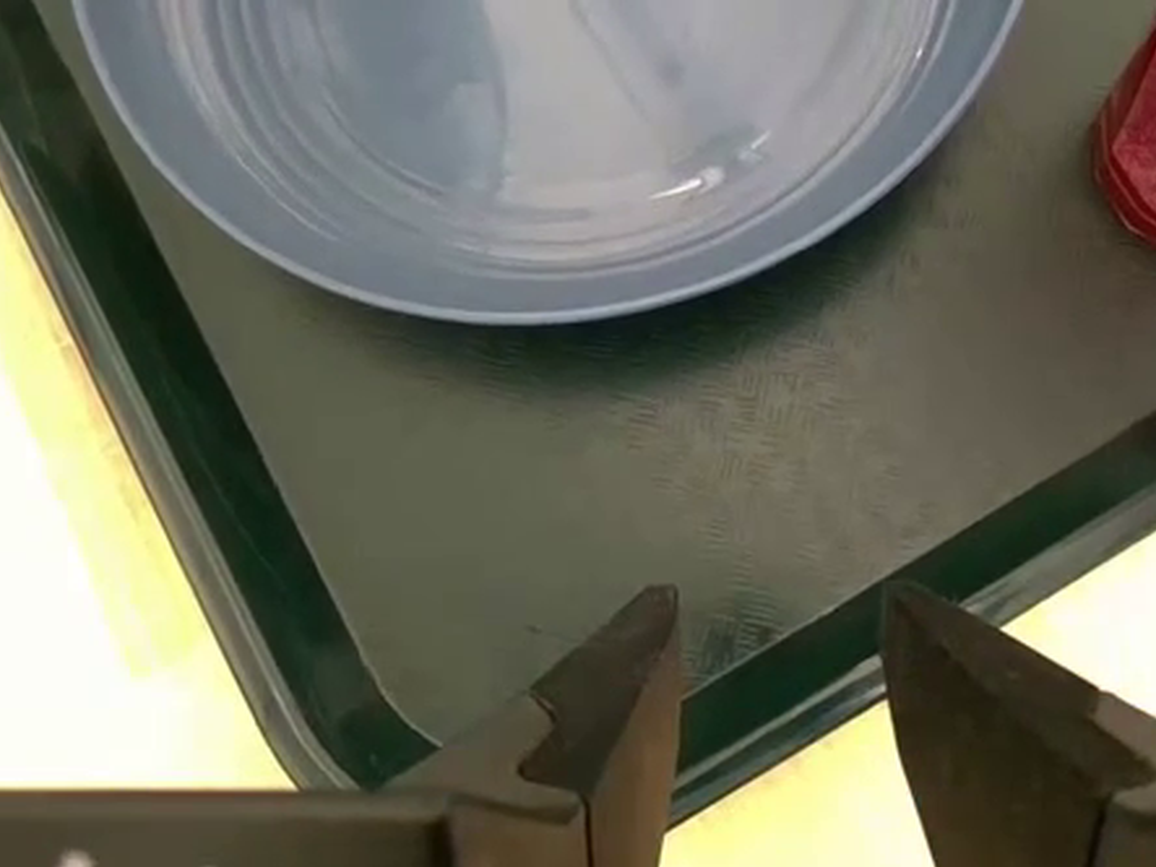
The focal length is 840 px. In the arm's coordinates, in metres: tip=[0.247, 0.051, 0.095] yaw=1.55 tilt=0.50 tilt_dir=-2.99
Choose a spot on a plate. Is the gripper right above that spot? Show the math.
Plate: pixel (498, 160)
Going straight down, the gripper lands at: (780, 604)
Offset right in the image ≈ -0.070 m
Offset up in the image ≈ 0.113 m
Image right, in the arm's axes = (cos(yaw), sin(yaw)) = (cos(1.55), sin(1.55)) = (0.021, 1.000)
Image up, in the arm's axes = (-sin(yaw), cos(yaw)) = (-1.000, 0.021)
Move = offset right * image right + offset up * image up = -0.070 * (0.021, 1.000) + 0.113 * (-1.000, 0.021) = (-0.114, -0.068) m
New position = tip + move = (0.247, 0.051) + (-0.114, -0.068) = (0.133, -0.017) m
Distance to move = sqrt((-0.114)^2 + (-0.068)^2) = 0.133 m
Lined up (within 0.02 m)? 0.133 >= 0.02, so no
